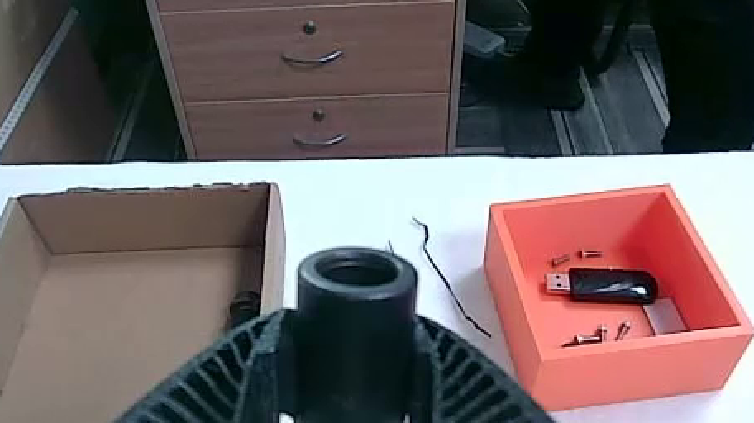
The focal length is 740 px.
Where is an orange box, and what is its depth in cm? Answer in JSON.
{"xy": [640, 228], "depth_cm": 41.7}
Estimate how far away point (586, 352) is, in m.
0.334
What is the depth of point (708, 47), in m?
1.046
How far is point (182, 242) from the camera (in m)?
0.444
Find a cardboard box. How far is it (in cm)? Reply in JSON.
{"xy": [100, 289], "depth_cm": 43.0}
